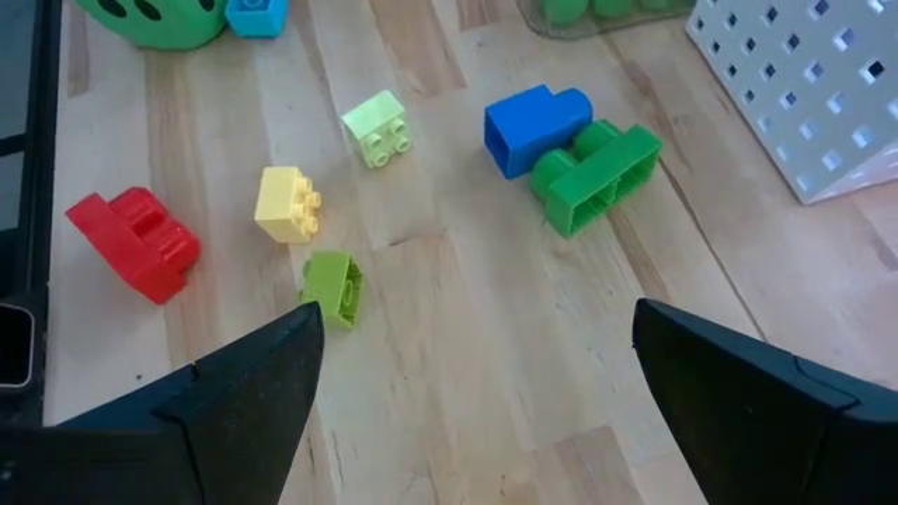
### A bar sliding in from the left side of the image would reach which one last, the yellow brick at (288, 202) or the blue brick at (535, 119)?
the blue brick

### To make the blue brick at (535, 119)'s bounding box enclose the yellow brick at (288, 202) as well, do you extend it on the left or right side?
left

